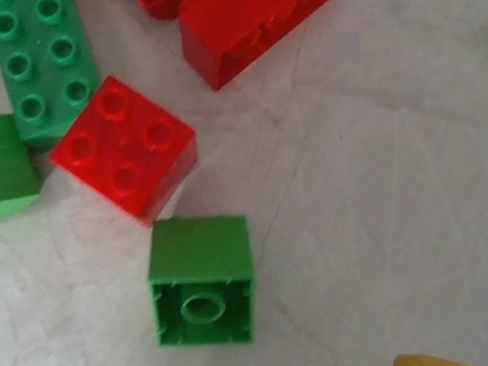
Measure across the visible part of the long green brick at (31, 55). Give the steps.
Actual size ≈ 3.0 cm
Edges: (0, 65), (86, 39)
Size in pixels = √((86 - 0)² + (65 - 39)²) = 90 px
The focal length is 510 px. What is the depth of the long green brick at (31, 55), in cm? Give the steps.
Distance = focal length × actual size / size in pixels = 510 × 3.0 / 90 = 17.0 cm
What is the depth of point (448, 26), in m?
0.184
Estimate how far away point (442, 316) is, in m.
0.170
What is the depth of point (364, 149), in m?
0.180
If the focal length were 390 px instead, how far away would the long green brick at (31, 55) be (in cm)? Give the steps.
Distance = focal length × actual size / size in pixels = 390 × 3.0 / 90 = 13.0 cm
